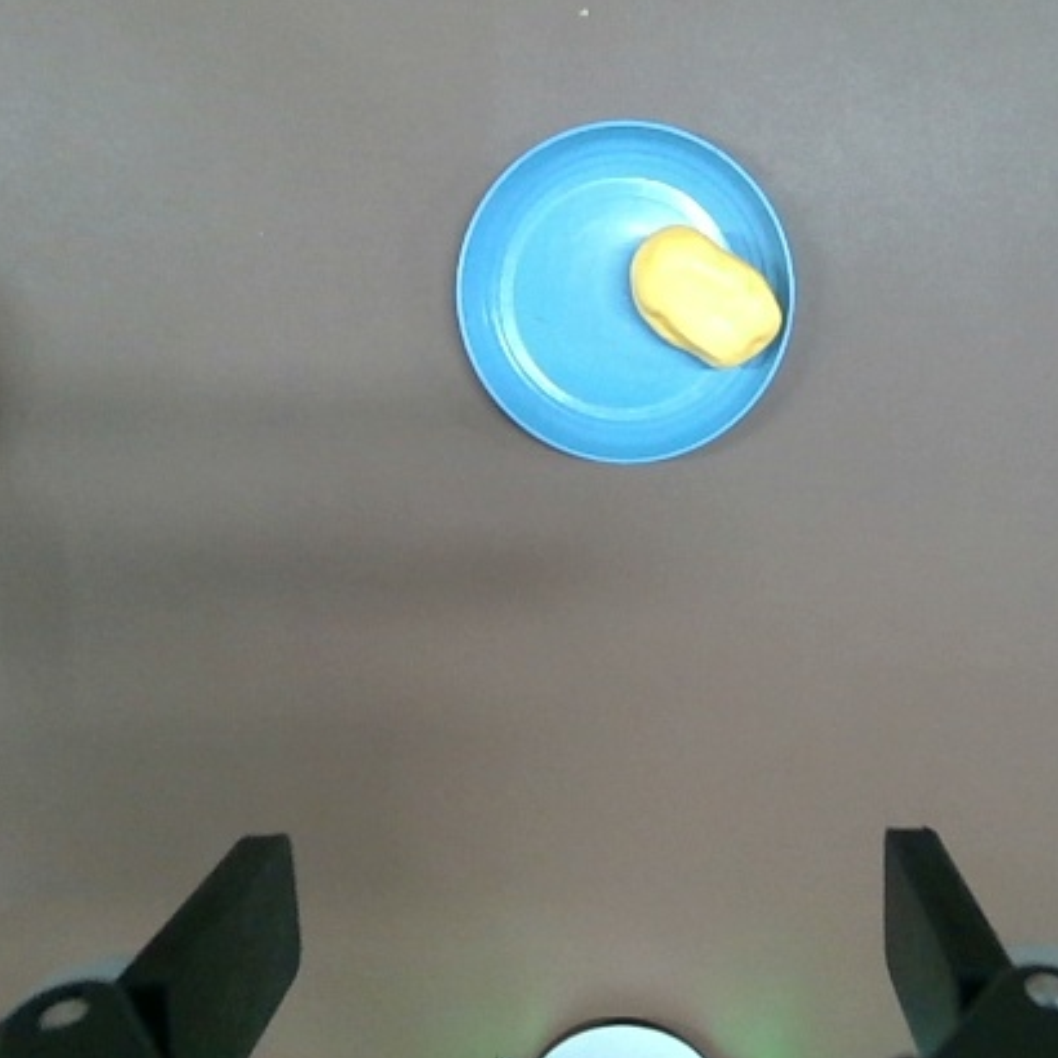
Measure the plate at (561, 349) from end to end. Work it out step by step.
Actual span: about 19.9 cm
Opposite edges: (625, 122), (625, 463)
Span in the image = 463 - 122 = 341 px
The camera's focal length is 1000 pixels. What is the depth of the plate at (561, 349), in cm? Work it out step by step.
Depth = focal length * actual span / span in the image = 1000 * 19.9 / 341 = 58.4 cm
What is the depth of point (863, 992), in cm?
70.8
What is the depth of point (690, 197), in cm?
59.0
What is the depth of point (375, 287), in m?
0.606
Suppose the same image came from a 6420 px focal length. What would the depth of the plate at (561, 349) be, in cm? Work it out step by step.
Depth = focal length * actual span / span in the image = 6420 * 19.9 / 341 = 374.7 cm
